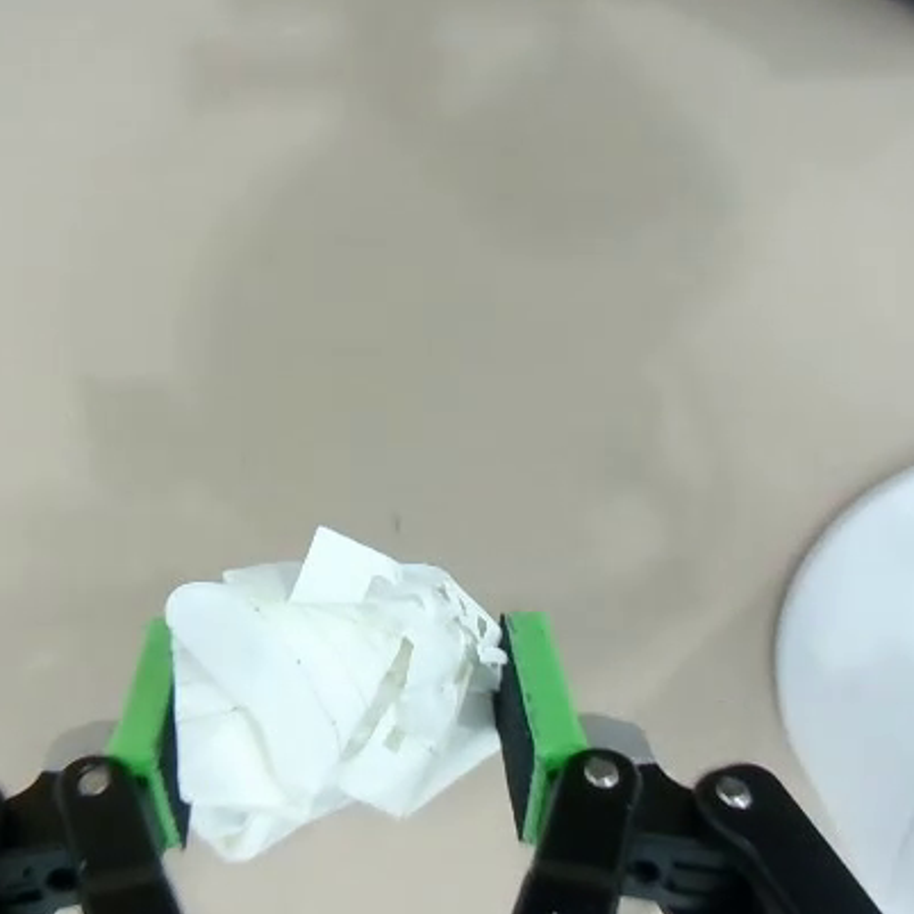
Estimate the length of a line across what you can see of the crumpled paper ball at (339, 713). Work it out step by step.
True size ≈ 4.3 cm
Edges: (299, 565), (365, 806)
Size in pixels = √((365 − 299)² + (806 − 565)²) = 250 px
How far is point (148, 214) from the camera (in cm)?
17.9
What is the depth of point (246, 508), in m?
0.213
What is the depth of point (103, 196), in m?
0.176
